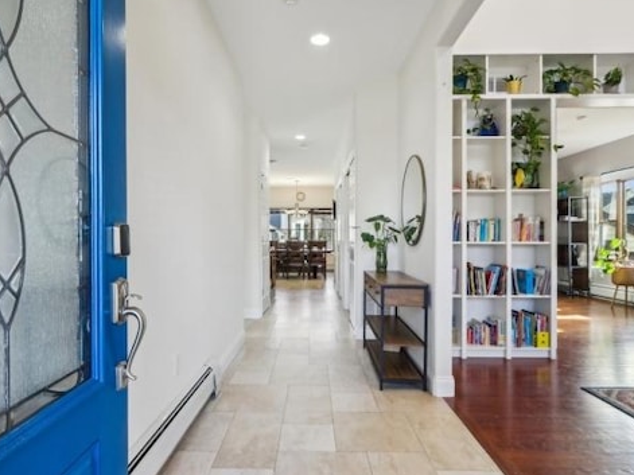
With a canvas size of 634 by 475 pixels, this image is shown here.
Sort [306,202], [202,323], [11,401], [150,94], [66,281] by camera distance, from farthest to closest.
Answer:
[306,202]
[202,323]
[150,94]
[66,281]
[11,401]

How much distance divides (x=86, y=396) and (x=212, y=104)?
2.62 metres

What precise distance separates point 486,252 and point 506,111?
4.39ft

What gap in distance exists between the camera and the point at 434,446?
2.10 meters

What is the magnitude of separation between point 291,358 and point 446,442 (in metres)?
1.77

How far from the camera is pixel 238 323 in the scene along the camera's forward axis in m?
3.90

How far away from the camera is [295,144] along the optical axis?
725cm

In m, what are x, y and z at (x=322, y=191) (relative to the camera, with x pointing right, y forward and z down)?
(0.17, 12.98, -1.48)

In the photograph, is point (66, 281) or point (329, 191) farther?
point (329, 191)

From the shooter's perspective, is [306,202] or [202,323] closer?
[202,323]

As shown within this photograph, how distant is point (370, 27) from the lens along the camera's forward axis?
3330mm

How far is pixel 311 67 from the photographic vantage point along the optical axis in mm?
4081

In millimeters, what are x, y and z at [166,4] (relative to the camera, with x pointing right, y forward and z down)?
(-781, 2073, -1201)

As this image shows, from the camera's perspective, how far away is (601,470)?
74.3 inches

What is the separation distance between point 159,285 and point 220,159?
1655mm

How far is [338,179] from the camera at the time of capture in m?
7.89

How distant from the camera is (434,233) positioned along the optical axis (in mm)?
2932

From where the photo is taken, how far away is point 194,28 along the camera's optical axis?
8.53ft

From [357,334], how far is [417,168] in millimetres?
2016

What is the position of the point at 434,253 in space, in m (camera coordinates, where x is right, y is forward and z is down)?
(0.87, 2.93, 0.12)

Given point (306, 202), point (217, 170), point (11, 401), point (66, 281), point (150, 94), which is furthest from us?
point (306, 202)

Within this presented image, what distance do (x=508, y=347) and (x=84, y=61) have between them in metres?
3.88

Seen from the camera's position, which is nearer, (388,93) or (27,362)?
(27,362)
